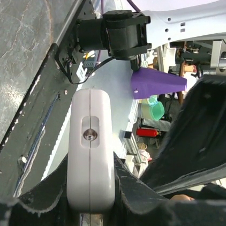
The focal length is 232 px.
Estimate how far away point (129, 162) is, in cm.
99.2
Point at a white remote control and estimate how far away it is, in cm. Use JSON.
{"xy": [90, 147], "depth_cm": 8.1}
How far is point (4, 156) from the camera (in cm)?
33.5
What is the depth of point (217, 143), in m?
0.13
